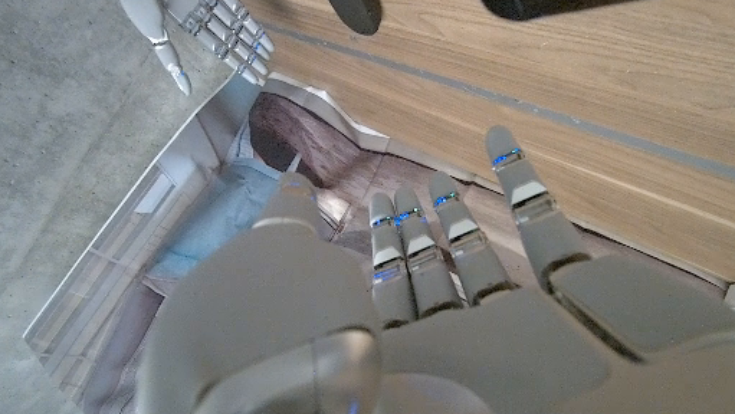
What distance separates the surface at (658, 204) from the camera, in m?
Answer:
0.447 meters
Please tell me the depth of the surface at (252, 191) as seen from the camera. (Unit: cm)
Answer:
77.4 centimeters
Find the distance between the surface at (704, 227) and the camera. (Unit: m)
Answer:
0.433 meters
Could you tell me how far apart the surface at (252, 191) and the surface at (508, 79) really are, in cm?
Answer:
59.2 centimeters
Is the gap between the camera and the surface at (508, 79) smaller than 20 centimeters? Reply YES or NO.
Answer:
NO
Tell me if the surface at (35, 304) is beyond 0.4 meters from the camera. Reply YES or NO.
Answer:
YES
